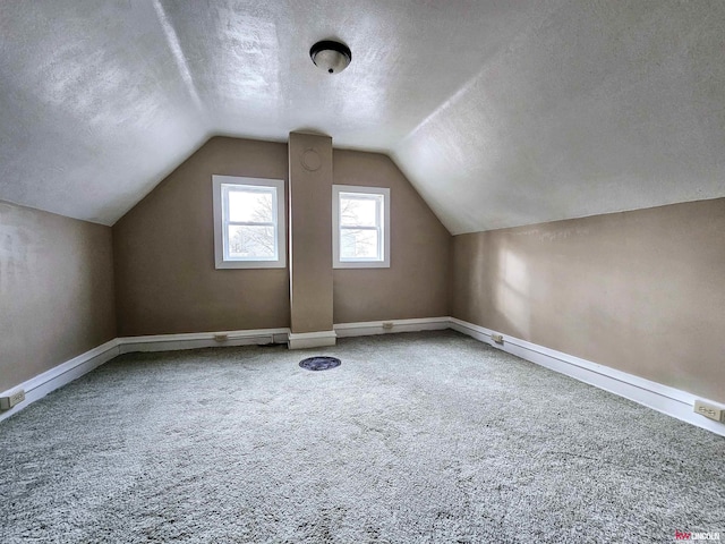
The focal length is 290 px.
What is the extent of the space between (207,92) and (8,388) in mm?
2717

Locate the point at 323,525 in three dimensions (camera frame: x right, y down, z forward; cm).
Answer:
(-16, 103, 119)

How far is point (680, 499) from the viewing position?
132 centimetres

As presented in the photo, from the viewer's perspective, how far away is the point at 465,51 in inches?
79.3

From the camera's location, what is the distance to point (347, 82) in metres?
2.46

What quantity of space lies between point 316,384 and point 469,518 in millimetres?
1603

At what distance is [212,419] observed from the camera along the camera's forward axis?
6.57ft

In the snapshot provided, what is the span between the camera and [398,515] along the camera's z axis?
1.24 metres

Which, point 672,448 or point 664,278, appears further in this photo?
point 664,278

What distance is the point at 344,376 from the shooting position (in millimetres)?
2748

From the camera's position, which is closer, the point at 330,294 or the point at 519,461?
the point at 519,461

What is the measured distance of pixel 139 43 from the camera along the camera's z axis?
1842mm

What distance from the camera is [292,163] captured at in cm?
355

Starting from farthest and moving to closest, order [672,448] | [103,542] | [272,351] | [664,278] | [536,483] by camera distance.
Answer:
[272,351] → [664,278] → [672,448] → [536,483] → [103,542]

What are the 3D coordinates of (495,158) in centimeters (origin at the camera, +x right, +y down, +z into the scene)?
(126, -108, 277)

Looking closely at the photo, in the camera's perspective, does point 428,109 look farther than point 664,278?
Yes

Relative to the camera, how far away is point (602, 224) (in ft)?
8.25

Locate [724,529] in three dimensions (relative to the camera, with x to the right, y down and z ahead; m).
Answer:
(1.44, 1.02, 1.16)

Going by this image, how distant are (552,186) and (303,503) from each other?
2.98m

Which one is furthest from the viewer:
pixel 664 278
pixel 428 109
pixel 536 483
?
pixel 428 109

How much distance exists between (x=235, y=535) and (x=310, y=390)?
1.32m

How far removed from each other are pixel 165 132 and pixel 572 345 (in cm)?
437

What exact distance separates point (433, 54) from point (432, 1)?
45 centimetres
